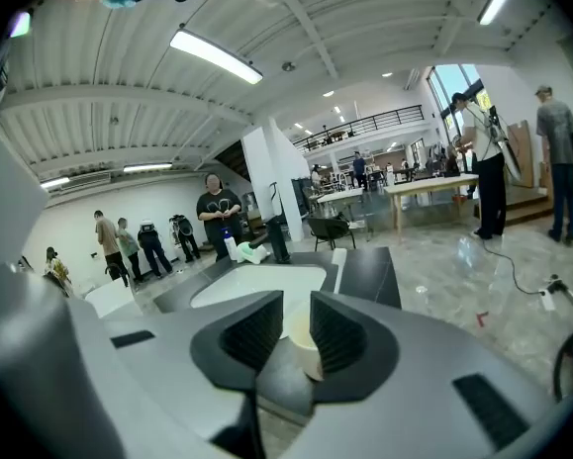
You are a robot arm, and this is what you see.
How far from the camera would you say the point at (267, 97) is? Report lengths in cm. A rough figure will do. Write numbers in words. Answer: Two hundred seven centimetres.
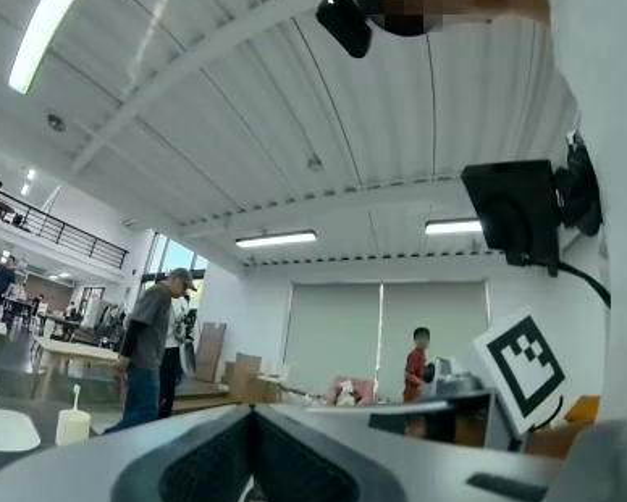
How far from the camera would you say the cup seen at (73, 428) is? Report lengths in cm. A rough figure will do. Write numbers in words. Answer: Twenty-nine centimetres.
